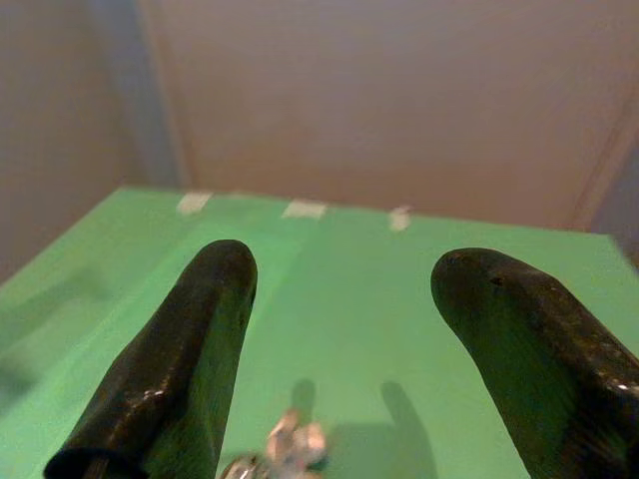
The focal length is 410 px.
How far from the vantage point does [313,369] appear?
0.287 metres

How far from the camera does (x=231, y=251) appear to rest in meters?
0.094

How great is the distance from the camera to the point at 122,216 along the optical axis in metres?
0.470

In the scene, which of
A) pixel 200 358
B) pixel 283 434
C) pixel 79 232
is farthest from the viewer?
pixel 79 232

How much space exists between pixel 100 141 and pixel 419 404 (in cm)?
82.4

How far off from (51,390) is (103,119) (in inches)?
27.73

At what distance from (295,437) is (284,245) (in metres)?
0.216

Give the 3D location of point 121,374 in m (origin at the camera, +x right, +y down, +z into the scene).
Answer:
(-0.028, 0.021, 0.059)

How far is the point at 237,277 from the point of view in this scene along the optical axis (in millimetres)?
87

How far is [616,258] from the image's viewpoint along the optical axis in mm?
399

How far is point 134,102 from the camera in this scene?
88.1cm

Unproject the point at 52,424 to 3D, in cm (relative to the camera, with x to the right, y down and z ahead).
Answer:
(-16.6, 12.1, 25.7)

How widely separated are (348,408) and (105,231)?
13.11 inches

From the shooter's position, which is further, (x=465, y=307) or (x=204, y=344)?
(x=465, y=307)

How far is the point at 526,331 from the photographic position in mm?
68

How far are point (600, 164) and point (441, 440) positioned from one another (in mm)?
720

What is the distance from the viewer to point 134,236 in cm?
43.6

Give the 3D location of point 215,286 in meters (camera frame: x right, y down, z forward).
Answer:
(-0.019, 0.010, 0.076)

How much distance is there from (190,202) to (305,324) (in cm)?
24.7

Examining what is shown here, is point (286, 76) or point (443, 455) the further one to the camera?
point (286, 76)

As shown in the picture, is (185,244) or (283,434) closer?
(283,434)

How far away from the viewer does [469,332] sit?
90mm

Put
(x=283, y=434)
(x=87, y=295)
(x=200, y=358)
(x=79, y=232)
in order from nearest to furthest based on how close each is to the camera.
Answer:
(x=200, y=358) < (x=283, y=434) < (x=87, y=295) < (x=79, y=232)
